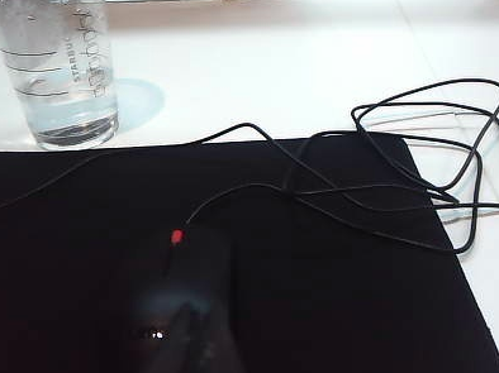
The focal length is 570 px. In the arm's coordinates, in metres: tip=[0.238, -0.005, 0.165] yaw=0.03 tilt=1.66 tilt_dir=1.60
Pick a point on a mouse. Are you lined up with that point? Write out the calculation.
Mouse: pixel (177, 292)
Going straight down, the gripper lands: below the image
Offset right in the image ≈ -0.034 m
Offset up in the image ≈ 0.124 m
Image right, in the arm's axes = (cos(yaw), sin(yaw)) = (cos(0.03), sin(0.03)) = (1.000, 0.030)
Image up, in the arm's axes = (-sin(yaw), cos(yaw)) = (-0.030, 1.000)
Move = offset right × image right + offset up × image up = -0.034 × (1.000, 0.030) + 0.124 × (-0.030, 1.000) = (-0.038, 0.123) m
Target = tip + move = (0.238, -0.005) + (-0.038, 0.123) = (0.200, 0.118) m
Length of the move = √((-0.038)² + 0.123²) = 0.129 m
Lined up (within 0.02 m)? 0.129 ≥ 0.02, so no
